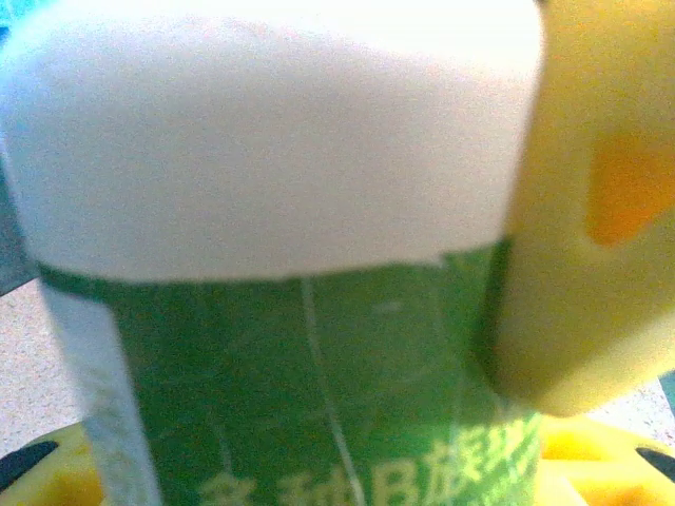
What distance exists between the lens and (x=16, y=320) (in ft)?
1.50

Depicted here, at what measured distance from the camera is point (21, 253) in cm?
52.9

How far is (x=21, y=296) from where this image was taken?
50.4cm

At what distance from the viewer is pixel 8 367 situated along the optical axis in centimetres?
39.0

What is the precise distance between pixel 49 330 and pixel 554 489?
1.697 ft

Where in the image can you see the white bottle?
[265, 349]

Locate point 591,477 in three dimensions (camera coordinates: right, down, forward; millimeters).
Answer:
(34, 30, 54)

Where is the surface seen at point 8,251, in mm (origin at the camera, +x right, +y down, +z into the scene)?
(-416, -1, 514)

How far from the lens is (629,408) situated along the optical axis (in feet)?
0.99

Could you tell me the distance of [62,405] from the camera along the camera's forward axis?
1.125 ft

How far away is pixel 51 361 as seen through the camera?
394mm

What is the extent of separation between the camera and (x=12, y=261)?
1.697ft
